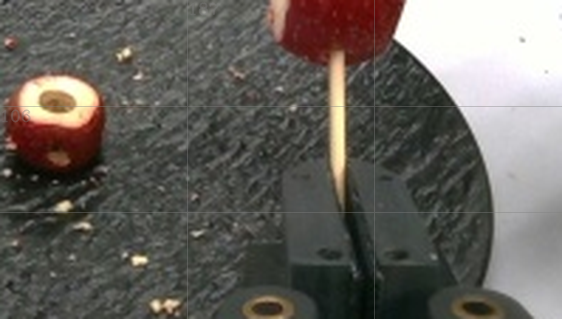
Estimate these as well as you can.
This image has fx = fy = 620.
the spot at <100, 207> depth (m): 0.188
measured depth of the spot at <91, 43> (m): 0.236
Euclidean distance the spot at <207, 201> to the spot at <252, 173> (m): 0.021
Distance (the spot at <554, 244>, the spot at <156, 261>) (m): 0.149
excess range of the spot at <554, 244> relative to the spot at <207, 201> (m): 0.031
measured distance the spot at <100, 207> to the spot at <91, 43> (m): 0.078
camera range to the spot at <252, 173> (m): 0.212
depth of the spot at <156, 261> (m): 0.179
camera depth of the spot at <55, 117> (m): 0.182
